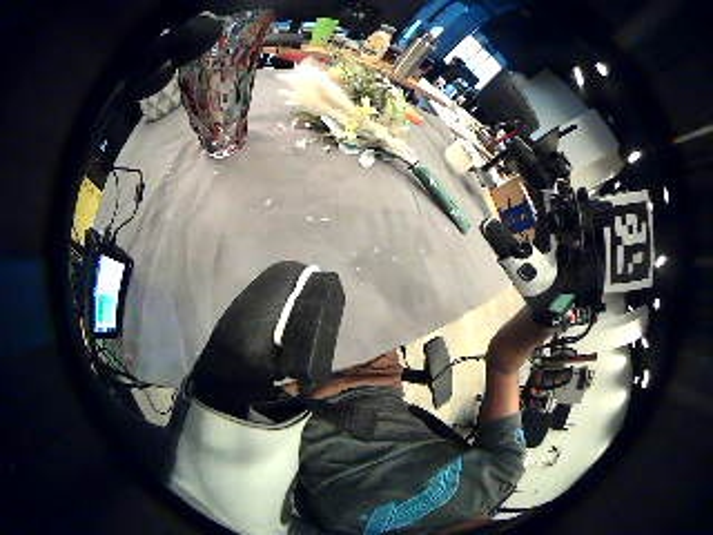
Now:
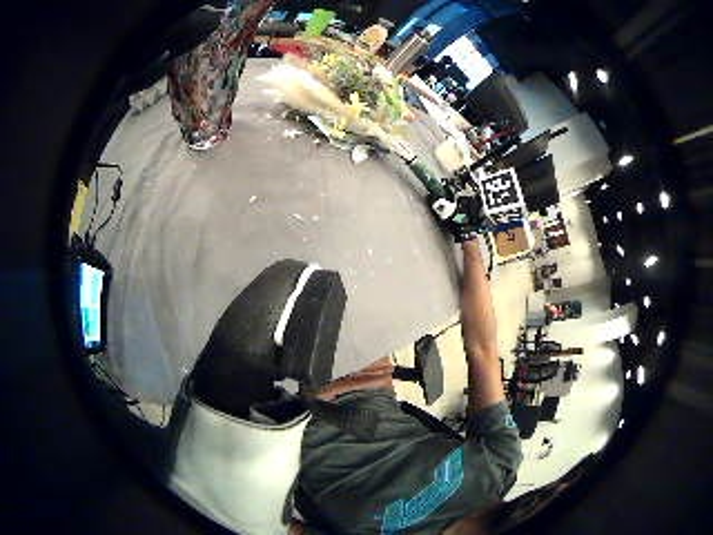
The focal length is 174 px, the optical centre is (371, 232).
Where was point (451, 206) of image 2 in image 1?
moved
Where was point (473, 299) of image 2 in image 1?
moved
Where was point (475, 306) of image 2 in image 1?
moved
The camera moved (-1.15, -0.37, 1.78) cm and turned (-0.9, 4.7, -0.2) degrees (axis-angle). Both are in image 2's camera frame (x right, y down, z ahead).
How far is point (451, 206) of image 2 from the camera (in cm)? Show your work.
In image 1: it moved, so can't triangulate
Depth by eye: about 37.6 cm
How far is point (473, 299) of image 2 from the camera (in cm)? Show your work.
In image 1: it moved, so can't triangulate
Depth by eye: about 32.1 cm
